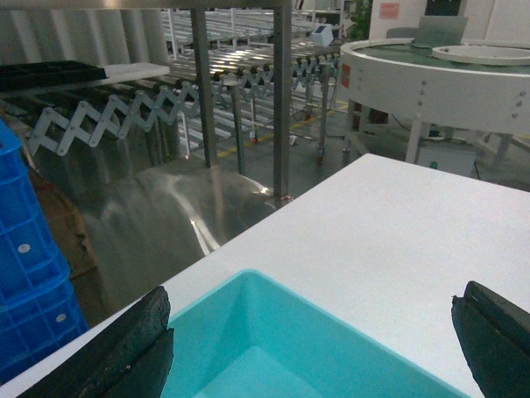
where's the box at [286, 351] from the tool tip, lateral vertical and depth
Answer in millimeters. No need to be exact. Use a full sentence.
Seen from the gripper's frame, the fingertips reach the box at [286, 351] by moving 8 mm left, 221 mm down and 152 mm forward.
